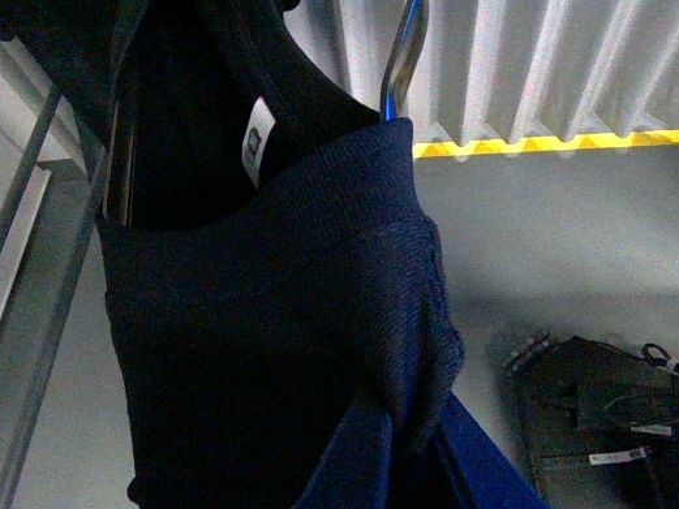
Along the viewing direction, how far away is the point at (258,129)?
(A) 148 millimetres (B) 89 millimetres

(A) 148 millimetres

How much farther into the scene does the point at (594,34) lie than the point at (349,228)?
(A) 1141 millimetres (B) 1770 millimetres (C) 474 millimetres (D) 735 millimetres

(A) 1141 millimetres

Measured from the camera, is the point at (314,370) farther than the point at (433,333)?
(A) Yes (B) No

(A) Yes

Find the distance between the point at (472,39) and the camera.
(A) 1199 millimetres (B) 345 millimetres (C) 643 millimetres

(A) 1199 millimetres

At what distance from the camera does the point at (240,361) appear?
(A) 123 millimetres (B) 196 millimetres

(A) 123 millimetres

